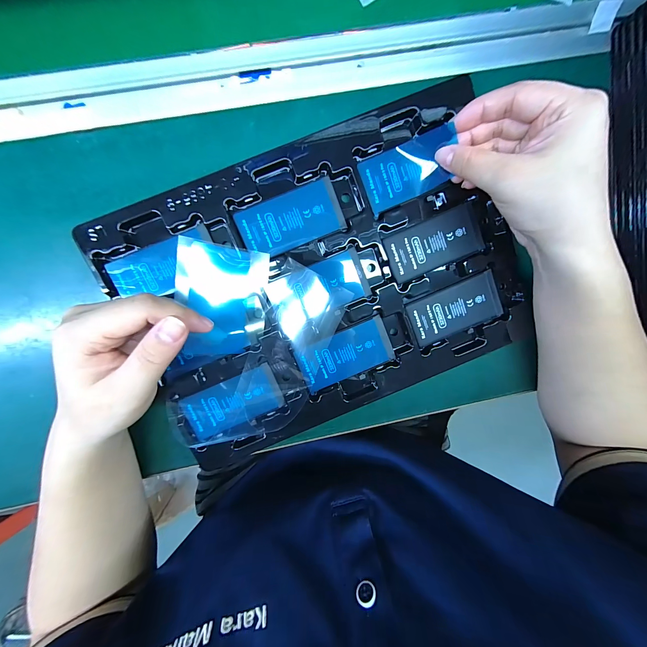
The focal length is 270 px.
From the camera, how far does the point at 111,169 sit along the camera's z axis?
0.706 ft

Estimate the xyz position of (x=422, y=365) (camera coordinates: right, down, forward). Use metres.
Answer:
(0.090, 0.038, 0.247)

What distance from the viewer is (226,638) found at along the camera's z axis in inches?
6.13

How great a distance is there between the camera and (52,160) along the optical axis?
0.692 ft

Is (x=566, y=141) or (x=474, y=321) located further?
(x=474, y=321)

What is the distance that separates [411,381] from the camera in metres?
0.248

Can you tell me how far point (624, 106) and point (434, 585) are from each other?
0.408 meters

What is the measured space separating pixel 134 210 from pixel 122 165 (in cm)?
3.8

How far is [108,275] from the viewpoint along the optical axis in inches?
8.51

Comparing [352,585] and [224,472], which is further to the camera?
[224,472]

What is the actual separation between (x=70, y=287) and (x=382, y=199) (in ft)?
0.899

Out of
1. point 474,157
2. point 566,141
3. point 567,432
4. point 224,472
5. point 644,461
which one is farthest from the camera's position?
point 224,472

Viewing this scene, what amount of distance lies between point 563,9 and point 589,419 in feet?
1.153

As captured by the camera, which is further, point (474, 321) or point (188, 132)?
point (474, 321)

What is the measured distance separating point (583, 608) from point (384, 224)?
10.13 inches

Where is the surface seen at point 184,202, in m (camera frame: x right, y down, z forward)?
(-0.107, -0.093, 0.210)

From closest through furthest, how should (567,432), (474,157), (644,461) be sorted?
(474,157)
(644,461)
(567,432)

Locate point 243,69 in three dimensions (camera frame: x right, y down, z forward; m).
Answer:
(-0.065, -0.205, 0.220)

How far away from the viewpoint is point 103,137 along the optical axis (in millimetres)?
213

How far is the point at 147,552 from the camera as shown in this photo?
268mm

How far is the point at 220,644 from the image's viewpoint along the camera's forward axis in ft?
0.505

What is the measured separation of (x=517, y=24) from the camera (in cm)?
23.3

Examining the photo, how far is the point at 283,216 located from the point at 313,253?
3.8 cm
